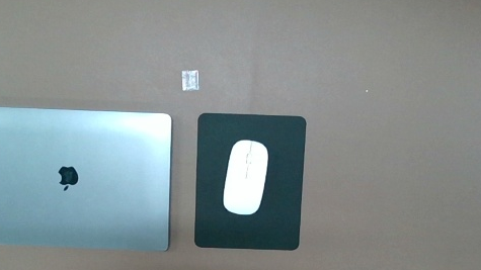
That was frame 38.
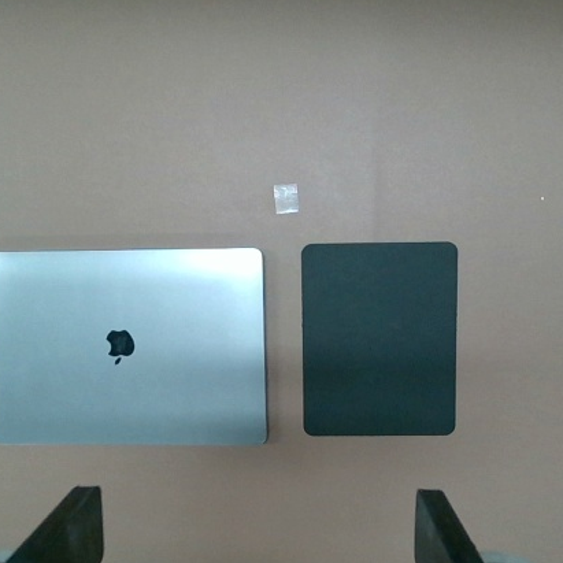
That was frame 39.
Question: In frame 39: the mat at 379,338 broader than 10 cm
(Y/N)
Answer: Y

